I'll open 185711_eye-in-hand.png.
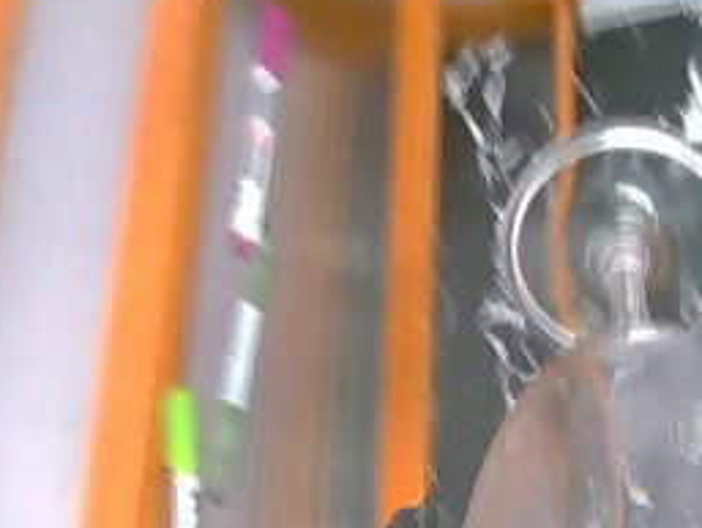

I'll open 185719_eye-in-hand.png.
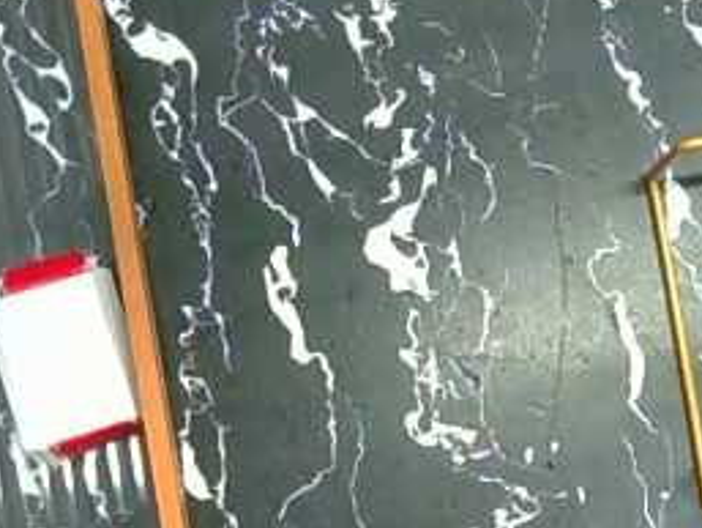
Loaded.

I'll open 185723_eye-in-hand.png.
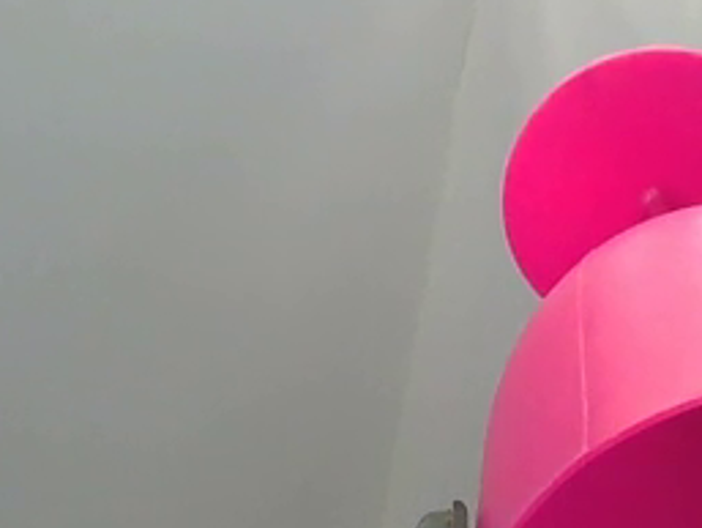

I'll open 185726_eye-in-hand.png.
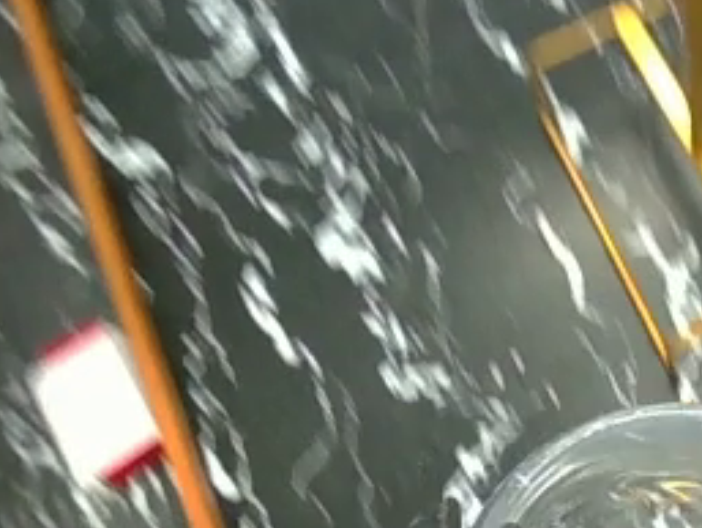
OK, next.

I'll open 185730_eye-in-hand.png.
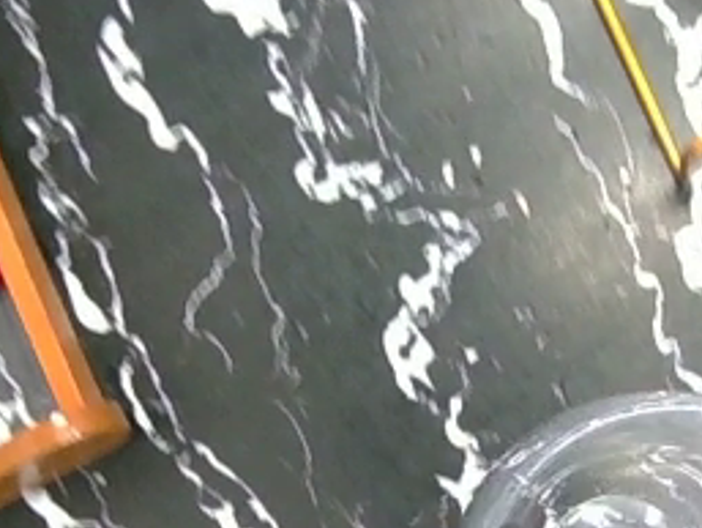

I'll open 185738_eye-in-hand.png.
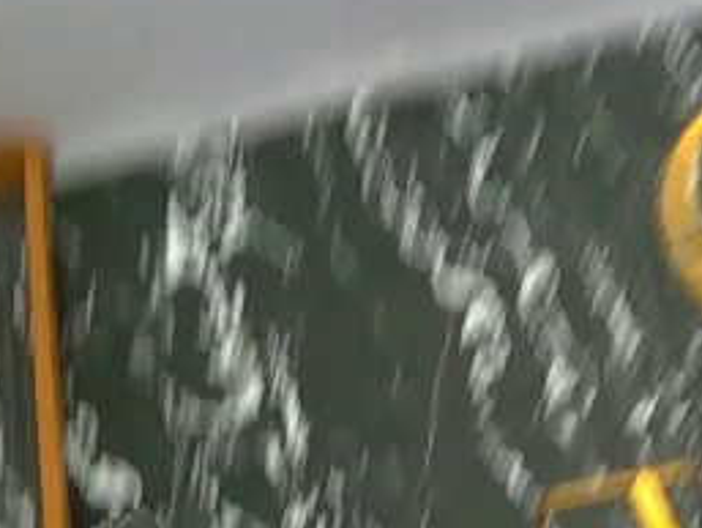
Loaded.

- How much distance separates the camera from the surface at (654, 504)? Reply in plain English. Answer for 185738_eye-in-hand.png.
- I'd estimate 0.465 m.
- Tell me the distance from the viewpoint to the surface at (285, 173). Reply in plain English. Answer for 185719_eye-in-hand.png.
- 0.487 m from the camera.
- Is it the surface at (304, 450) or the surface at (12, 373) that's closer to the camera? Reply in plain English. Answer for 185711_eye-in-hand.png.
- The surface at (12, 373) is closest.
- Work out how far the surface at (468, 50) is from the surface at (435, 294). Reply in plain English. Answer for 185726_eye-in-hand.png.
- It's about 0.133 m.
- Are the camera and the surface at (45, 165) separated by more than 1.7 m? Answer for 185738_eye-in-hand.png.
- nope
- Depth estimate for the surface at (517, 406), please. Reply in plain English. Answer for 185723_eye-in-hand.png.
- Somewhere near 0.142 m.
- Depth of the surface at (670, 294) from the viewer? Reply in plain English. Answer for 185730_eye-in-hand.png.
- It's about 0.364 m away.
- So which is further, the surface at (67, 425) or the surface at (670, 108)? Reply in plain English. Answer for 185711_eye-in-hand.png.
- It's the surface at (670, 108).
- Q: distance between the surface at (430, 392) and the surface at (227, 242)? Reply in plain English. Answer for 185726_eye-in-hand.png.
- Straight line: 0.140 m.
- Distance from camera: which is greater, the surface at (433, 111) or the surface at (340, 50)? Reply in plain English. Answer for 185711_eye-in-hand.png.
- The surface at (340, 50) is the farther one.
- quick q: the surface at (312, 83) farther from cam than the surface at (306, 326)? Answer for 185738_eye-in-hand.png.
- yep
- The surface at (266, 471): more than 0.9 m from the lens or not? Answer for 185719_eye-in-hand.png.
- nope
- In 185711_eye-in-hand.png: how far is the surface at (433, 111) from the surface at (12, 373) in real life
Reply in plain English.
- About 0.224 m apart.
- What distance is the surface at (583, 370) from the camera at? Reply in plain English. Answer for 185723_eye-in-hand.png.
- It's roughly 0.130 m from the lens.
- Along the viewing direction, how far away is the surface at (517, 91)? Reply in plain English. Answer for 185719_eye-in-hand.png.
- The camera is 0.486 m from the surface at (517, 91).
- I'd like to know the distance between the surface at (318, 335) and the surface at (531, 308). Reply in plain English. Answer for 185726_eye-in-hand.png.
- 0.108 m or so.
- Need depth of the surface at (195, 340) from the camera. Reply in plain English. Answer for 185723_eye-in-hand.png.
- I'd estimate 0.896 m.
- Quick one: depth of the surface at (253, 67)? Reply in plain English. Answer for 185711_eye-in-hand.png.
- About 0.573 m.
